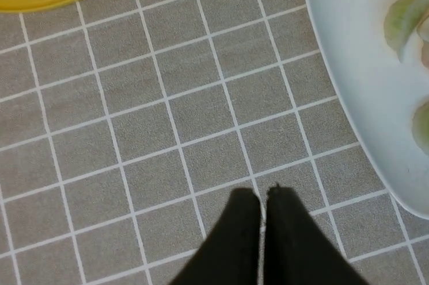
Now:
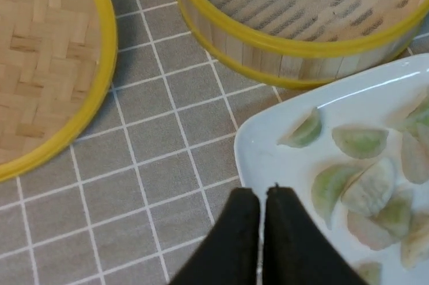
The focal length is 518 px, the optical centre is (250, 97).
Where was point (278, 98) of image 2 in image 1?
out of view
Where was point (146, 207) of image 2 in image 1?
[208, 36]
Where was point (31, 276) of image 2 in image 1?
[98, 99]
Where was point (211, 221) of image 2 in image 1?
[275, 51]
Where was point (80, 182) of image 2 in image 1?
[141, 8]
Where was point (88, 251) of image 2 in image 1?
[153, 77]
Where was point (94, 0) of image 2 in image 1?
out of view
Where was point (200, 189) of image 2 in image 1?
[264, 18]
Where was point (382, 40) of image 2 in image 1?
out of view
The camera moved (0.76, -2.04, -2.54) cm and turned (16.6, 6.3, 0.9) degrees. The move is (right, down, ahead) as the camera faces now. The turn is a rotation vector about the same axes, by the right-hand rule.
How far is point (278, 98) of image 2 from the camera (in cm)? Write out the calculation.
Match in image 1: out of view, so can't triangulate
Estimated depth ≈ 48.2 cm
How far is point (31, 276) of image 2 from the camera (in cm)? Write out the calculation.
Match in image 1: (98, 99)
Lens distortion: small
With the camera's turn undone = (98, 99) rotated by (-16.6, -6.3, -0.9) degrees = (26, 260)
Shift in y = 260 − 276 = -16 px
Pixels from centre = 260 − 97 = 163 px
Depth = (focal length × move down − pixels from centre × move ahead) / shift = (518 × (-2.04) − 163 × (-2.54)) / (-16) = (-1056.72 − (-414.02)) / (-16) = -642.7 / (-16) = 40.2 cm
